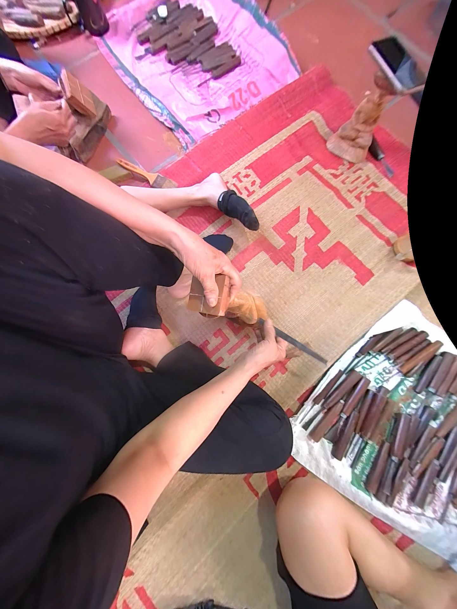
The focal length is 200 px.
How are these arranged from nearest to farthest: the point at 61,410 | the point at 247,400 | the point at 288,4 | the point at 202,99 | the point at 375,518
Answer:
the point at 61,410, the point at 247,400, the point at 375,518, the point at 202,99, the point at 288,4

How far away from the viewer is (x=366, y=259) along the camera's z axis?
1.777 ft

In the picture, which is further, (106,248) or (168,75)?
(168,75)

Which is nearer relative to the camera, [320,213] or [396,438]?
[396,438]

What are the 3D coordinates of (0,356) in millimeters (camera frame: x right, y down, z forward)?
(-199, 45, 171)

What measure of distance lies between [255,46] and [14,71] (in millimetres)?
662

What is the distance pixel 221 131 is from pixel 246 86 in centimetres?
15.5

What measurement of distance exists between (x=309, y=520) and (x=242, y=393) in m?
0.23

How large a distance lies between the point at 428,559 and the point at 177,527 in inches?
21.13

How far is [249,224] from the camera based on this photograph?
467 mm

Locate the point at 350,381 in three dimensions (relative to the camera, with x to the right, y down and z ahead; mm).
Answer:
(296, 186, 476)

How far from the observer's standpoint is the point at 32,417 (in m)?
0.17

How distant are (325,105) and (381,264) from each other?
1.727ft

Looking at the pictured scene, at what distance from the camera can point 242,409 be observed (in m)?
0.37

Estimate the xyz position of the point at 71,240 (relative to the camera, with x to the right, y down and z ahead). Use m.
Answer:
(-0.143, -0.058, 0.179)

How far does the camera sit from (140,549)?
42.4 centimetres

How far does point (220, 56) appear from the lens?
623mm

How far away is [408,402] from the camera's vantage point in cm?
47.3

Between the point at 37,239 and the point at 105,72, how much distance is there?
0.86m

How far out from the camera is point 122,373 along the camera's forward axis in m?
0.37

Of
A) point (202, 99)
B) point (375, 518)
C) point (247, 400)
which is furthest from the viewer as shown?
point (202, 99)

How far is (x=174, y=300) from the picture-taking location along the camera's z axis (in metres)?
0.53
